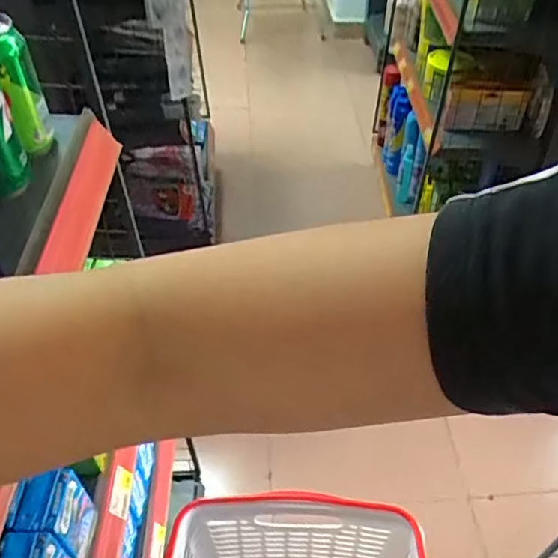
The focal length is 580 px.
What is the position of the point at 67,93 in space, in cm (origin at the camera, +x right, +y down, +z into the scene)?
(-23.8, -20.8, 69.5)

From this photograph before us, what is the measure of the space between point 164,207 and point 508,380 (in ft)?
6.81

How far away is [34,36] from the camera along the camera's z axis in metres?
0.66

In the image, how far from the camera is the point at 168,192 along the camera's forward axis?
2155 millimetres

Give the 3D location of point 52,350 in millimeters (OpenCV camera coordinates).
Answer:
(-72, 23, 189)

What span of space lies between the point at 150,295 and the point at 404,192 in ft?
7.76

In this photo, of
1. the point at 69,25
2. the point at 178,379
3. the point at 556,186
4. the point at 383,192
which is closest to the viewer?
the point at 556,186

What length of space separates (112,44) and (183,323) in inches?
78.72

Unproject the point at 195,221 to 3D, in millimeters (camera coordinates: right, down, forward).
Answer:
(-276, -189, 1990)

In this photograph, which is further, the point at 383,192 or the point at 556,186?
the point at 383,192

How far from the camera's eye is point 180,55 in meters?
1.63

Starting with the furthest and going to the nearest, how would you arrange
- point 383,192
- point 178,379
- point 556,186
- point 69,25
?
point 383,192 > point 69,25 > point 178,379 > point 556,186

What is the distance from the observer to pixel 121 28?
1885 millimetres

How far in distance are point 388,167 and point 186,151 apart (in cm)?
82.6

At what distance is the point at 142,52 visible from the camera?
1.91 meters

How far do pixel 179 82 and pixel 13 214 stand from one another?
1.18m

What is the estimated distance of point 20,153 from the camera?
0.56 m

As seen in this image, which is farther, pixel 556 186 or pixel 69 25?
pixel 69 25

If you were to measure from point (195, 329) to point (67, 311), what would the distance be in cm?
4.1

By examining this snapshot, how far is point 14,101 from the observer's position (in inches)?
22.57

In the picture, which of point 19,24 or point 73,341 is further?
point 19,24

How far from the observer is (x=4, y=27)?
554 millimetres

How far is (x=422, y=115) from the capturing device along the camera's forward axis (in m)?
2.05
